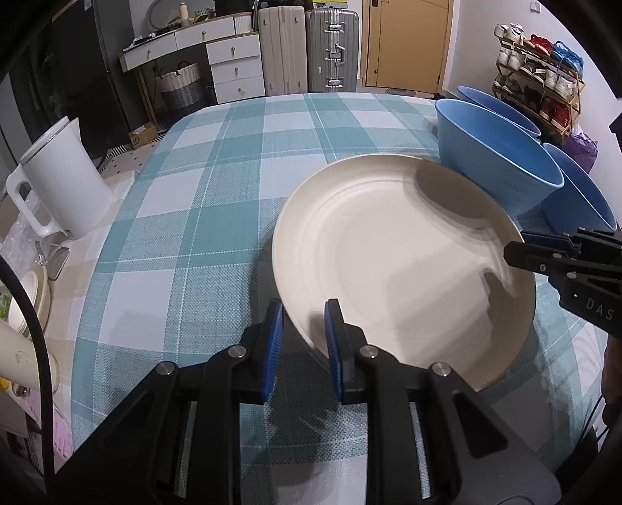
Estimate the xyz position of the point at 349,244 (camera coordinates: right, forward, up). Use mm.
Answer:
(36, 190, -2)

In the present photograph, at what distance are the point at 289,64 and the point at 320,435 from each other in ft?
6.550

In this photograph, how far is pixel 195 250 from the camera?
214 millimetres

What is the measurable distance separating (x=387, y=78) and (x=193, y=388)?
9.438 ft

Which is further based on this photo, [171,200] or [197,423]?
[171,200]

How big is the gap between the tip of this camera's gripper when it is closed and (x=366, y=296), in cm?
6.2

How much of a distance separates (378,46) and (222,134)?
247.4 cm

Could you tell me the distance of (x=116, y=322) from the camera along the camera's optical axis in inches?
6.39

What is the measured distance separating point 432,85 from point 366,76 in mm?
900

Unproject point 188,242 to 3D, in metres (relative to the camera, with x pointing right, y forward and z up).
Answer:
(-0.117, 0.220, 0.000)

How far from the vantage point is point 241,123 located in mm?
389

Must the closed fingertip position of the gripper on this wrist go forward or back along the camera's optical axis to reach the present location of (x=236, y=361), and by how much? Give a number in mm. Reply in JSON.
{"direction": "back", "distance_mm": 60}

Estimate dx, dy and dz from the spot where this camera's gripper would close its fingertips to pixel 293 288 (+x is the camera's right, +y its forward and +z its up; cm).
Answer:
(-0.7, 1.9, 0.6)

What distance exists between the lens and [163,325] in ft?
0.543

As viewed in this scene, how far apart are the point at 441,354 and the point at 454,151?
0.648 feet

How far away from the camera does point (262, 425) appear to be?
0.397 feet

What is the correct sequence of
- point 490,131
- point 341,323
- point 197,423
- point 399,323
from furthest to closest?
point 490,131 > point 399,323 > point 341,323 > point 197,423

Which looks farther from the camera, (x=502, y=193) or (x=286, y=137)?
(x=286, y=137)

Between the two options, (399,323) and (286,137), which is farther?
(286,137)

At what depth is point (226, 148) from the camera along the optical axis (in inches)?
13.08

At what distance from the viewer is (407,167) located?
224 millimetres

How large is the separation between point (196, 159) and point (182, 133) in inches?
5.61

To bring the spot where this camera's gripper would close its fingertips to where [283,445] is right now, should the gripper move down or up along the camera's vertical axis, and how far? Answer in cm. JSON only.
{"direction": "down", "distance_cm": 9.7}

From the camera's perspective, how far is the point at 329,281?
170 mm

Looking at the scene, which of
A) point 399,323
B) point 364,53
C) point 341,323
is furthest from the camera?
point 364,53

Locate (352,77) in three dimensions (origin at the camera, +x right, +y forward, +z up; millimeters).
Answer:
(376, 1511, 1297)

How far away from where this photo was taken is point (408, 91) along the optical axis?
7.063ft
